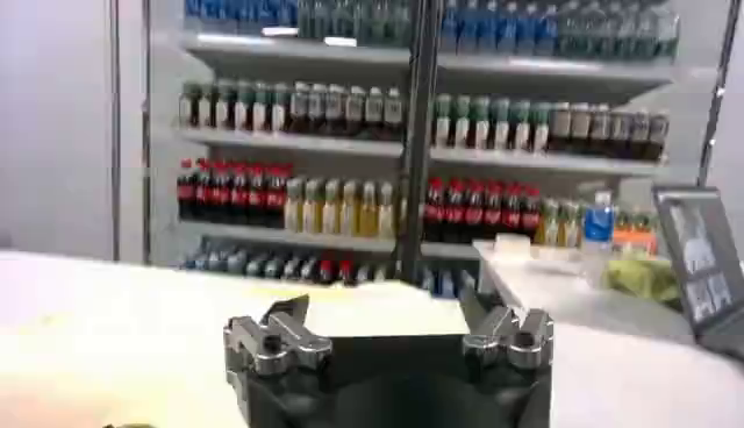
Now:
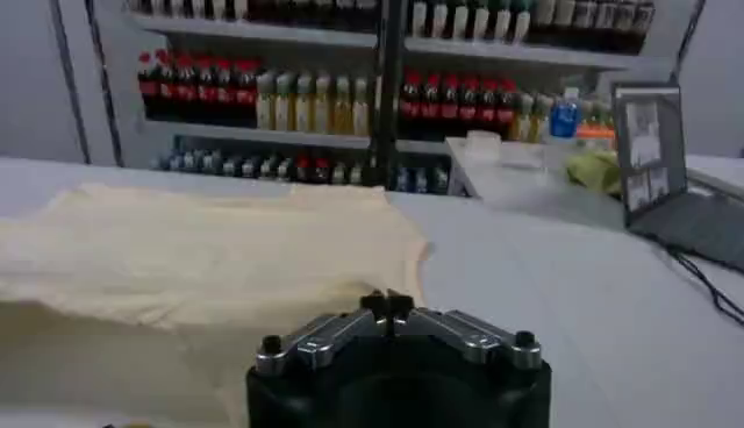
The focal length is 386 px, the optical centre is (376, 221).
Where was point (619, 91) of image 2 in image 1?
[661, 195]
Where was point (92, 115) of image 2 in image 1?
[129, 216]
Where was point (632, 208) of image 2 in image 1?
[698, 318]
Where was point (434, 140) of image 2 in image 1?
[460, 243]
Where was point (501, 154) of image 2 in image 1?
[533, 257]
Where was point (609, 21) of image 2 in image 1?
[625, 132]
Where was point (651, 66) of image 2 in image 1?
[673, 174]
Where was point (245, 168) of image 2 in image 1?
[269, 270]
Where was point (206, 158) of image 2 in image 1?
[231, 259]
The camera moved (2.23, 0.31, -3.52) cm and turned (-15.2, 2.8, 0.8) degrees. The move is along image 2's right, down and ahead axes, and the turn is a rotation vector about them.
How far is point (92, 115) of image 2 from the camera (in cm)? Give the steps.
In image 1: (129, 216)
Lens distortion: small
With the camera's turn undone = (129, 216) rotated by (15.2, -2.8, -0.8) degrees = (90, 113)
Shift in x = 90 - 92 = -2 px, too small to triangulate
Depth ≈ 202.3 cm
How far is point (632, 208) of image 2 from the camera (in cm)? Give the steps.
In image 1: (698, 318)
Lens distortion: small
With the camera's turn undone = (698, 318) rotated by (15.2, -2.8, -0.8) degrees = (660, 208)
Shift in x = 660 - 632 = 28 px
Pixels from centre = 660 - 376 = 284 px
Depth = (focal length * move right - pixels from centre * move ahead) / shift = (386 * 2.23 - 284 * (-3.52)) / 28 = (860.78 - (-999.68)) / 28 = 1860.46 / 28 = 66.4 cm
